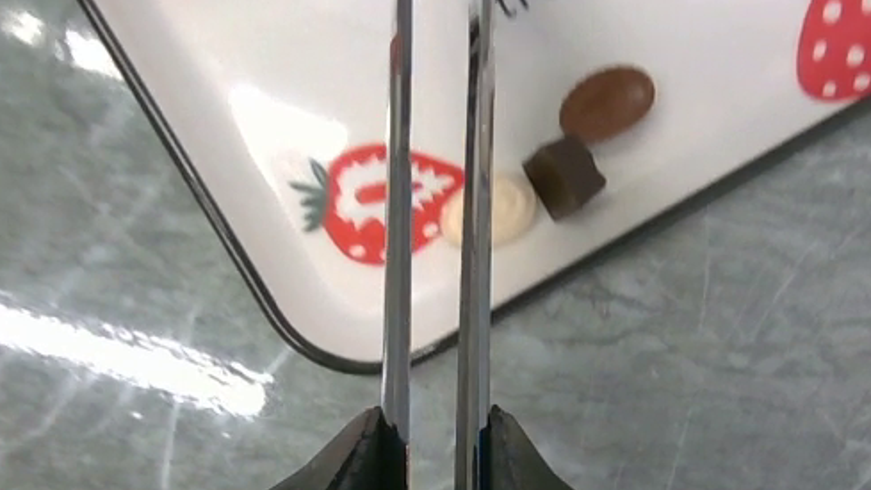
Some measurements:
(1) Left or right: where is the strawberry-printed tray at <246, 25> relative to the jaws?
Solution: left
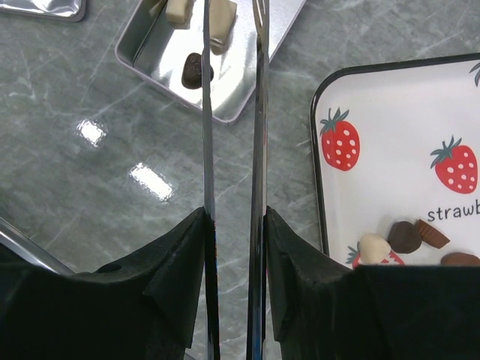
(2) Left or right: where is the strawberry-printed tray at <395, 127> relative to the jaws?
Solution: right
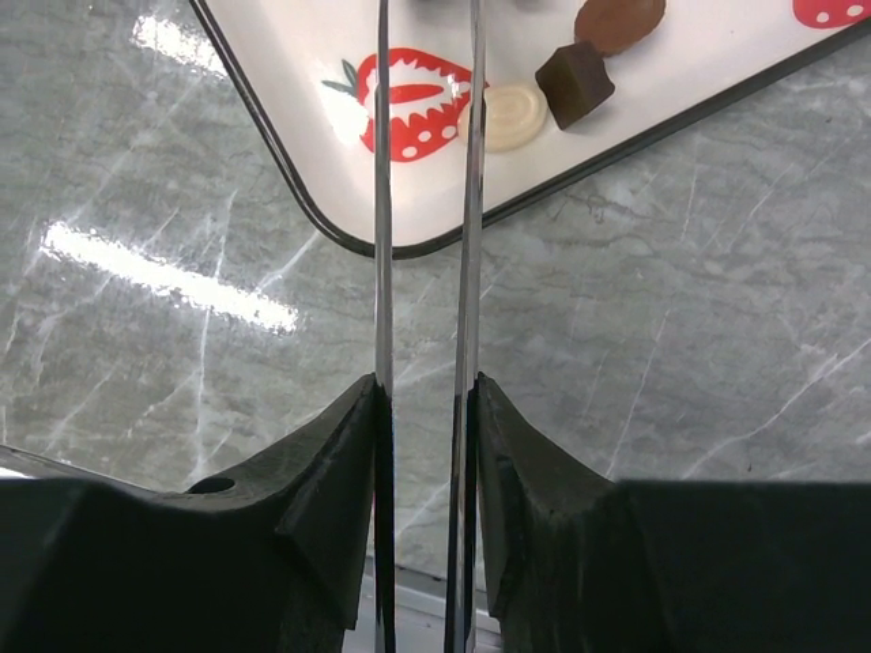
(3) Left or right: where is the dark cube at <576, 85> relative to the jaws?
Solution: right
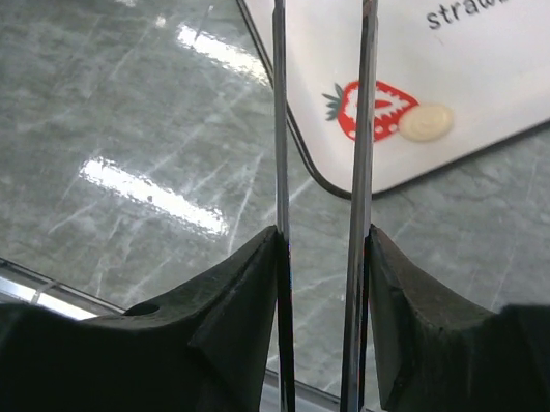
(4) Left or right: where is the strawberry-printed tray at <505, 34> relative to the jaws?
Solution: right
